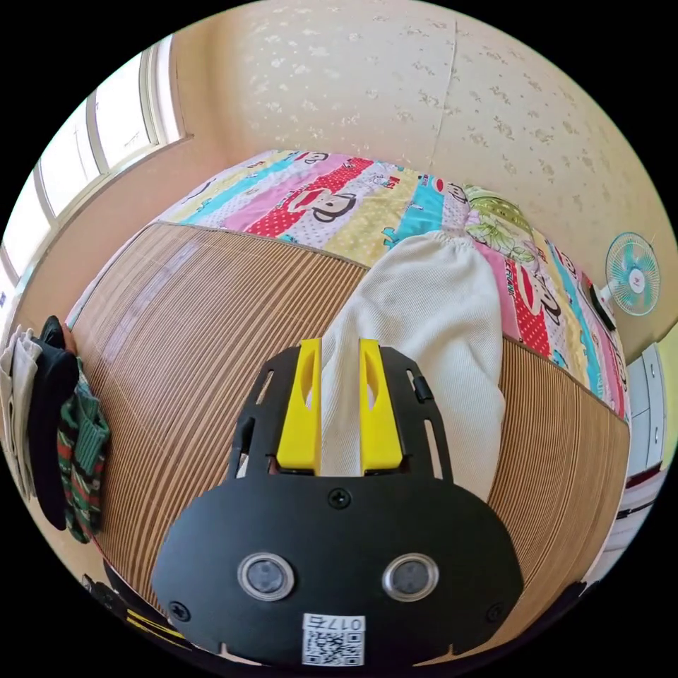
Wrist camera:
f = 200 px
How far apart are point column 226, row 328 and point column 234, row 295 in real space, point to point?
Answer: 6 cm
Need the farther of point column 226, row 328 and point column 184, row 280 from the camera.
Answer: point column 184, row 280
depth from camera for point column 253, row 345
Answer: 27 cm
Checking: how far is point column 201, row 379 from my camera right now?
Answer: 24 cm
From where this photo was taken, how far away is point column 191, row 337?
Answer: 27 cm
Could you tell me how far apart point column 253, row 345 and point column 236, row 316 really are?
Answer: 6 cm
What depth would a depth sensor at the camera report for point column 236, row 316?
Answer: 29 cm
